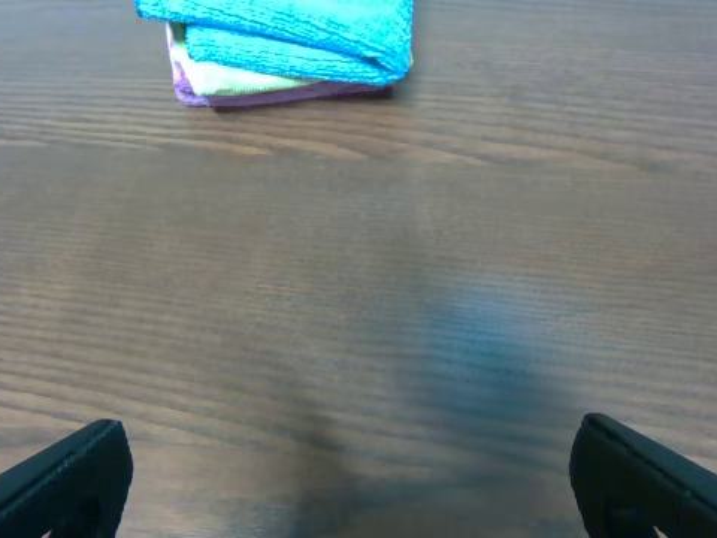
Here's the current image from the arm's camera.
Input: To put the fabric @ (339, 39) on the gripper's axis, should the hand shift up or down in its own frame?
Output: up
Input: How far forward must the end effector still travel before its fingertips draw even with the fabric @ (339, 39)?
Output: 23.6 centimetres
